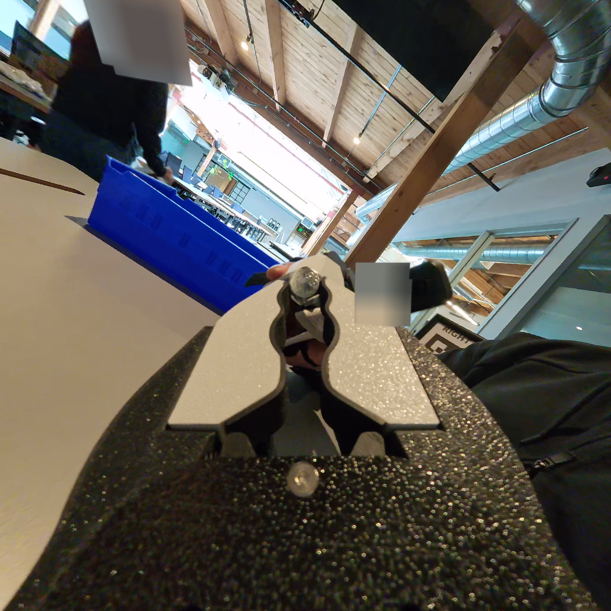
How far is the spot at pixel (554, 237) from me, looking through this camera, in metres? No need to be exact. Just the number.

2.51

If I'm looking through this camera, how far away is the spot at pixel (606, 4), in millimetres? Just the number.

1196

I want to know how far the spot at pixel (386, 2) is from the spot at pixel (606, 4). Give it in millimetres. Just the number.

1165

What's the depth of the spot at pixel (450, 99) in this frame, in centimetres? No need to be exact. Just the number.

275

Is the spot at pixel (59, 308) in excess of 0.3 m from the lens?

no

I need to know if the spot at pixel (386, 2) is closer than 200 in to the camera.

yes

